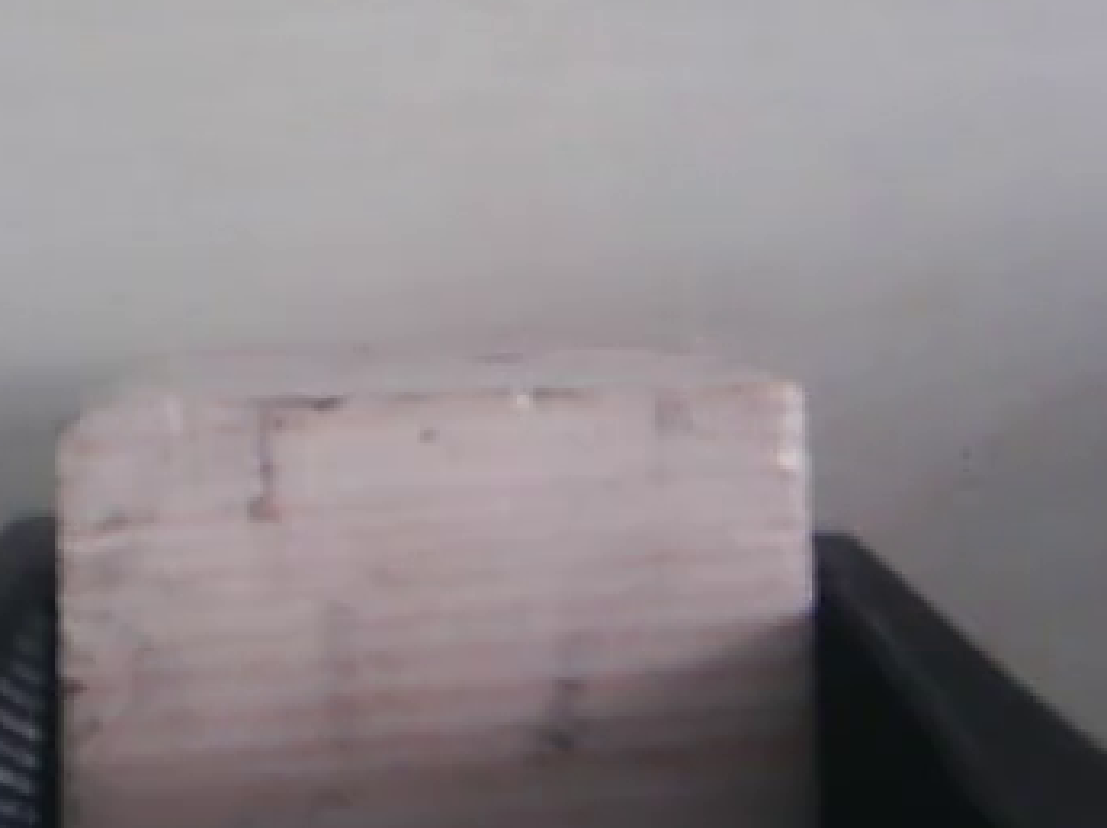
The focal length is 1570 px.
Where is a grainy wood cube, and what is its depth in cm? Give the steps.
Pixel: (434, 643)
Edges: (68, 709), (810, 709)
Span in the image = 810 - 68 = 742 px
Real span ≈ 4.6 cm
Depth = focal length · real span / span in the image = 1570 · 4.6 / 742 = 9.7 cm
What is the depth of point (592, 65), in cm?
16.9
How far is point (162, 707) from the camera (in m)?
0.096
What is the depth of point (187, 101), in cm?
17.2
